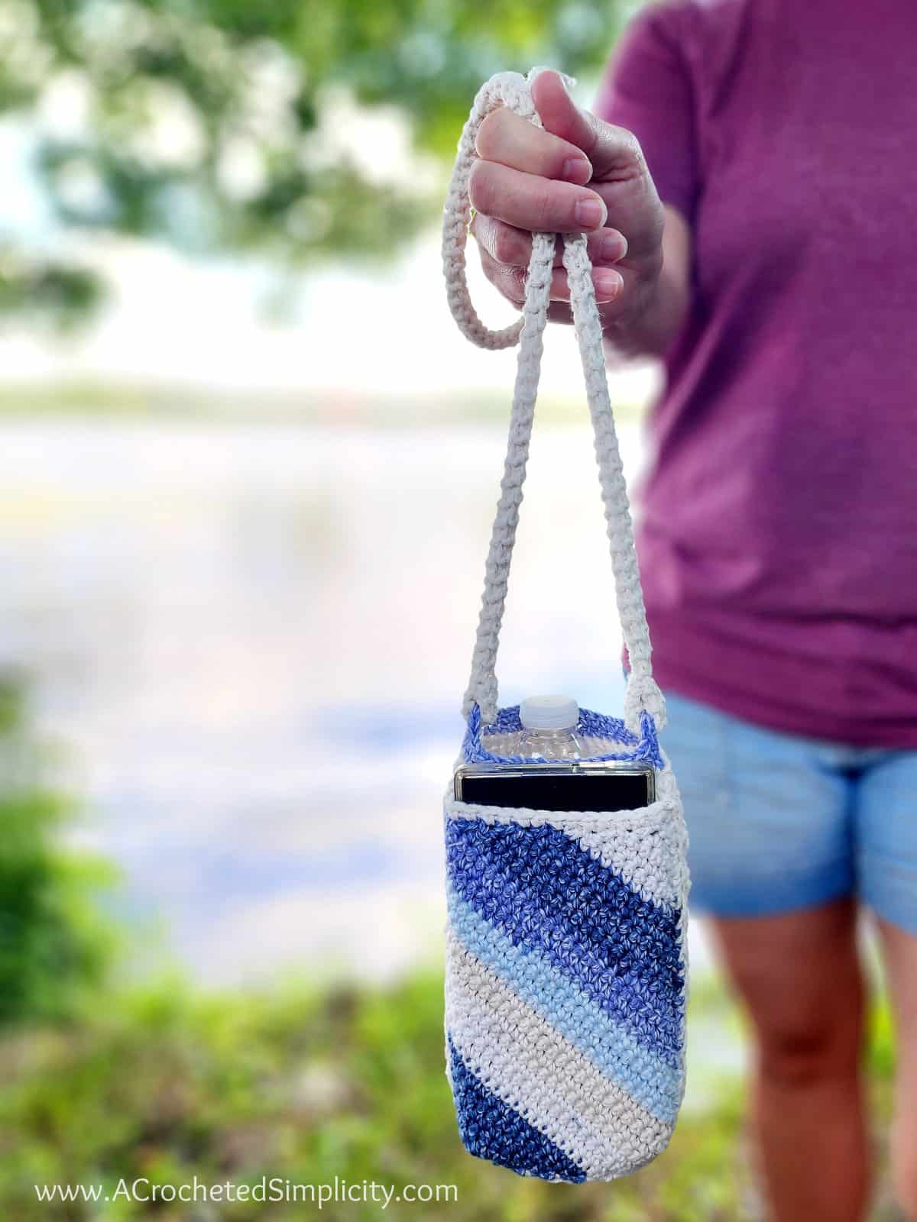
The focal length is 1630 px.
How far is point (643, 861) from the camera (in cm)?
62.9
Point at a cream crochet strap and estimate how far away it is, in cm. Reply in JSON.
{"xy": [526, 411], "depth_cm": 63.2}
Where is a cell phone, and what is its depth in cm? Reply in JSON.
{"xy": [559, 785], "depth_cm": 63.3}
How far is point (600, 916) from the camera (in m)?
0.64
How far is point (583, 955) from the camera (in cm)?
64.2
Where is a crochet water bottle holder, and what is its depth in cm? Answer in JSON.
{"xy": [562, 874], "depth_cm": 63.5}
